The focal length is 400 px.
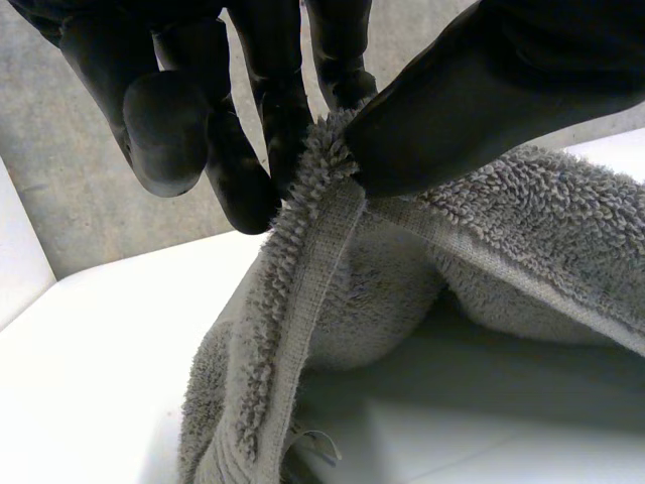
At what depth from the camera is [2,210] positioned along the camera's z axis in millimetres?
513

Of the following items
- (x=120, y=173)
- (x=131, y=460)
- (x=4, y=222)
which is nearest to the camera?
(x=131, y=460)

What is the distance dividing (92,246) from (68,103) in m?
0.212

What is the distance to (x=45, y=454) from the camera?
9.29 inches

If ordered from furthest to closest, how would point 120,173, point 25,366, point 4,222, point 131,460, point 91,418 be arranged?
point 120,173 > point 4,222 > point 25,366 > point 91,418 > point 131,460

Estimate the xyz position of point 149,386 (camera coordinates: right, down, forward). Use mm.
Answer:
(-124, 100, 279)

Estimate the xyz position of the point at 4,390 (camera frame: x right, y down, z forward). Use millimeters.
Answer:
(-257, 117, 316)

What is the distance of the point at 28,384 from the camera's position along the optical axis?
1.039ft

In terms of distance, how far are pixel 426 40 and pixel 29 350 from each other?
2.280 ft

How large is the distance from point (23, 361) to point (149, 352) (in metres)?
0.134

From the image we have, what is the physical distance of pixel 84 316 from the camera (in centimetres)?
43.3

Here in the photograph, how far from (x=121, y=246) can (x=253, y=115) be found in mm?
295

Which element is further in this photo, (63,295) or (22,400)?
(63,295)

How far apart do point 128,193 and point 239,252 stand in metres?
0.217

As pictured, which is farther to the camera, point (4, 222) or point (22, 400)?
point (4, 222)

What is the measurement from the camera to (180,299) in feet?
1.399

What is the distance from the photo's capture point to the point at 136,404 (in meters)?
0.262

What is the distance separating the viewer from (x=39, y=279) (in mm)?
553

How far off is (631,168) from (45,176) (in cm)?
83.9

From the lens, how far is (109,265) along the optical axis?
61.3 centimetres

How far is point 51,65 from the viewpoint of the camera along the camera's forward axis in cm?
54.2

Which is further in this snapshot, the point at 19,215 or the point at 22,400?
the point at 19,215

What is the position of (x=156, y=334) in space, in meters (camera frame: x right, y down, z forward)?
(-0.151, 0.081, 0.358)
